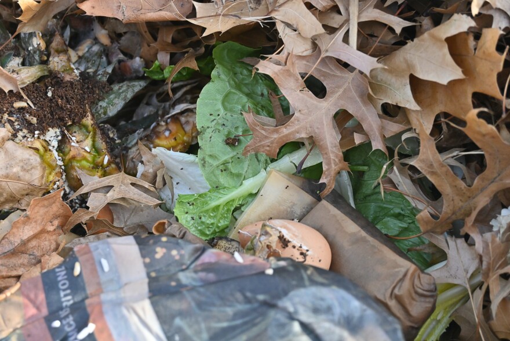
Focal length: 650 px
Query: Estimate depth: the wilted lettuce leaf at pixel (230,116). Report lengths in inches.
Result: 17.2
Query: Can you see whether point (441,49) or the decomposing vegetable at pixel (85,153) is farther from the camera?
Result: decomposing vegetable at pixel (85,153)
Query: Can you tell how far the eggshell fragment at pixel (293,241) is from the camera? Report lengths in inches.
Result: 13.6
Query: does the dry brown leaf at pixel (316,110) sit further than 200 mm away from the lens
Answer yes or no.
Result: Yes
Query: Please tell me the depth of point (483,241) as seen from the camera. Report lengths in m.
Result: 0.345
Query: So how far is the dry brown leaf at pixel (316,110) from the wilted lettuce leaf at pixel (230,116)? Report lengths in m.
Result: 0.077
